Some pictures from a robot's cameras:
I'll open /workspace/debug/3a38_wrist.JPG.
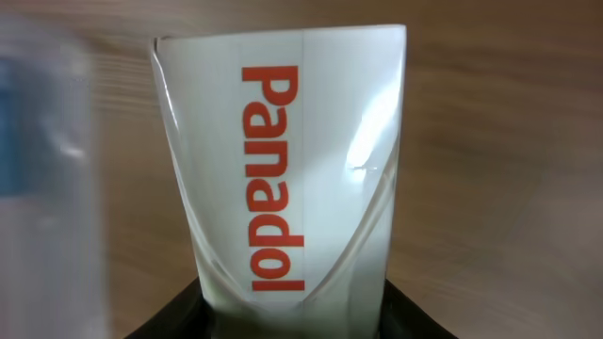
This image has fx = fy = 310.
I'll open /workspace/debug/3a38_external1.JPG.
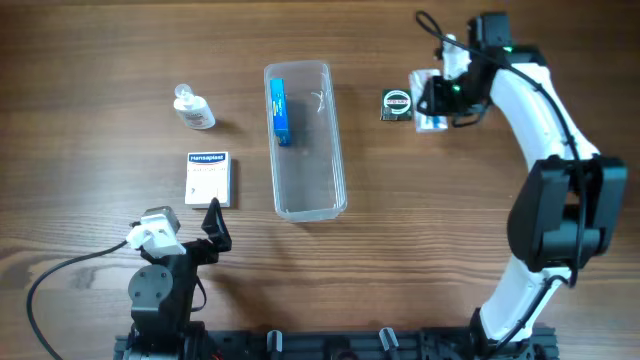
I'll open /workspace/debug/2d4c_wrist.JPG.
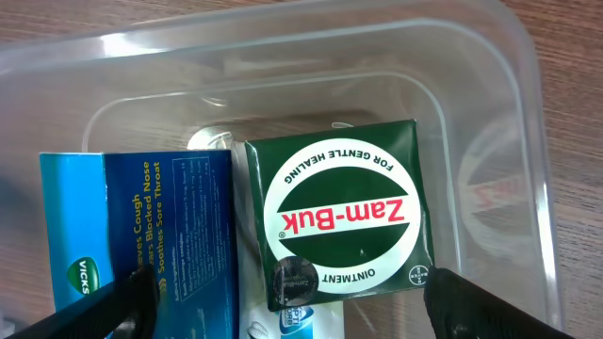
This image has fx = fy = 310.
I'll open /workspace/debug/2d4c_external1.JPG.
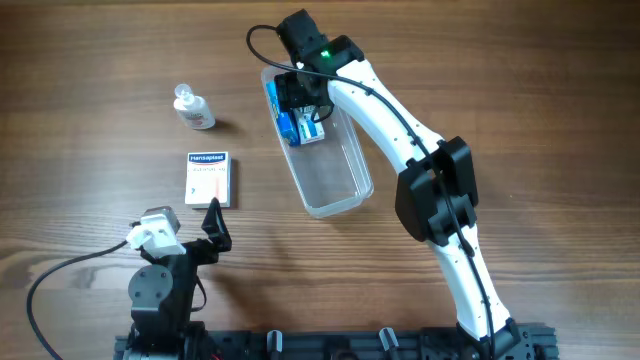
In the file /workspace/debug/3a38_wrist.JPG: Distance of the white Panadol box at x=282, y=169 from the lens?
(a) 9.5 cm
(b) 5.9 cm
b
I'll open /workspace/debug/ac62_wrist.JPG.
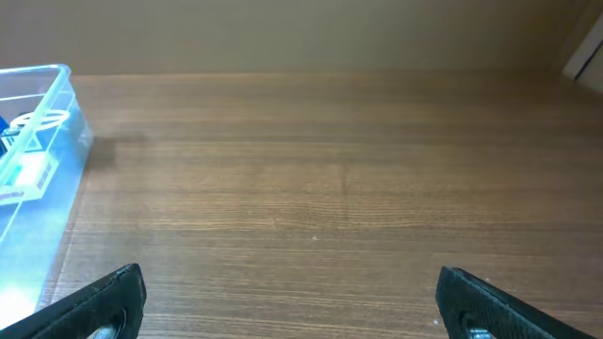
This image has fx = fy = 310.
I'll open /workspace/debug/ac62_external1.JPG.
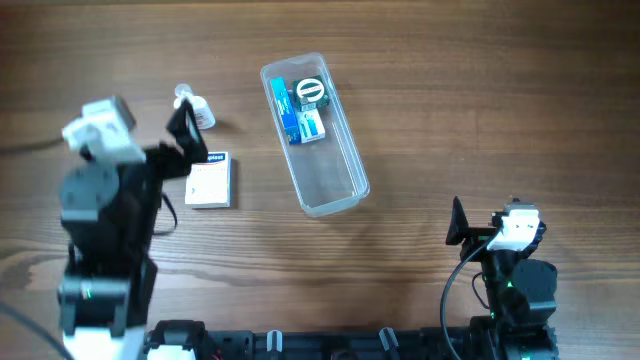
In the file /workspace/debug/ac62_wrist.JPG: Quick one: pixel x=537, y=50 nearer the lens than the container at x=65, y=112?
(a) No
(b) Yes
a
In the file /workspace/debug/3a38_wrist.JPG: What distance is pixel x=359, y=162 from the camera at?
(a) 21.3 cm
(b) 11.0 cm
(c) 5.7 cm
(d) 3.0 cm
c
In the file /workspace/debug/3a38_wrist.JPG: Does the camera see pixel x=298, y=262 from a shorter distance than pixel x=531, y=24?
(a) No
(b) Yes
b
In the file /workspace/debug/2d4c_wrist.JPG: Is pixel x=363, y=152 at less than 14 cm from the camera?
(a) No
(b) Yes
b
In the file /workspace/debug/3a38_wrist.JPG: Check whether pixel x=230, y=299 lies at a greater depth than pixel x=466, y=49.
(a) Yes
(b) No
b
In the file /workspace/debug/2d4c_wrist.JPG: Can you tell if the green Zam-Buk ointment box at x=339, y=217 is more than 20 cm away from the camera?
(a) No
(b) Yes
a
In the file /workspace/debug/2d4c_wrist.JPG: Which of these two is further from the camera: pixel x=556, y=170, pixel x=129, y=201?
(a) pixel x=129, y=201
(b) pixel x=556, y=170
b
